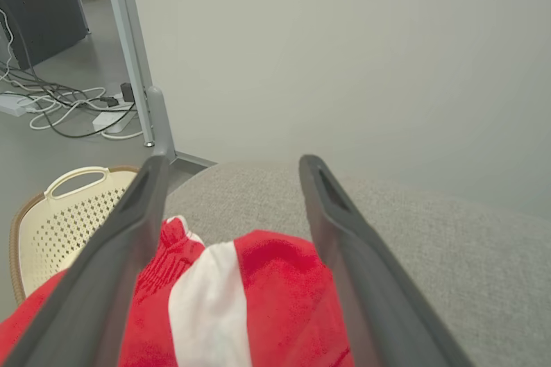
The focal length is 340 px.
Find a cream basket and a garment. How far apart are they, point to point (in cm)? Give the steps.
Cream basket: pixel (57, 221), depth ≈ 62.1 cm
Garment: pixel (236, 332), depth ≈ 14.2 cm
Difference in the image plane ≈ 34.8 cm
Depth difference = 62.1 - 14.2 = 47.9 cm
Total distance = sqrt(difference in the image plane^2 + depth difference^2) = sqrt(34.8^2 + 47.9^2) = 59.2 cm
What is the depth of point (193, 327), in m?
0.147
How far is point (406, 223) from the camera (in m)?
0.240
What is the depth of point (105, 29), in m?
1.979
